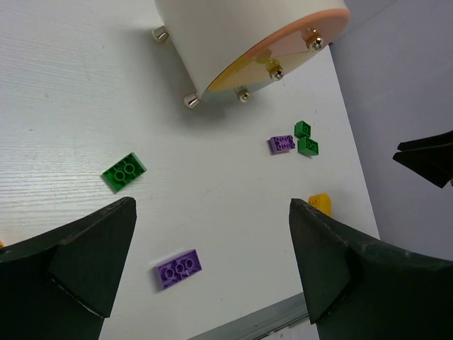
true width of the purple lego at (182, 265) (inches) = 1.3
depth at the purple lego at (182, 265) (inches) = 15.1
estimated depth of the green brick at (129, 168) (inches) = 15.0
